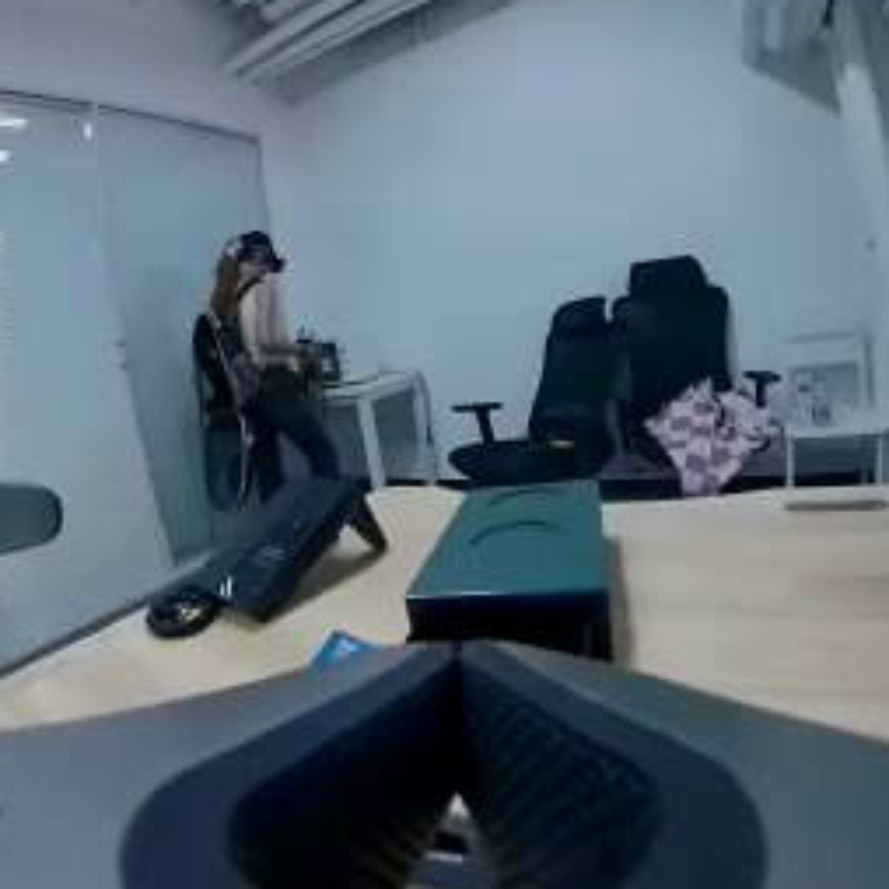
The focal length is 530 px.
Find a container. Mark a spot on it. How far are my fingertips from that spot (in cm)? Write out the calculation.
Where the fingertips would meet: at (433, 637), depth ≈ 10.7 cm
Container: at (523, 551), depth ≈ 42.2 cm
Forward = object depth - fingertip depth = 42.2 - 10.7 = 31.5 cm
Right of the fingertips ≈ 5.4 cm
Down from the fingertips ≈ 8.0 cm
Total distance = √(forward² + right² + down²) = √(31.5² + 5.4² + 8.0²) = 32.9 cm
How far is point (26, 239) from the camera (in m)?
1.920
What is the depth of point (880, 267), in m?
1.581
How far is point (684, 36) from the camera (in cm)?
210.7
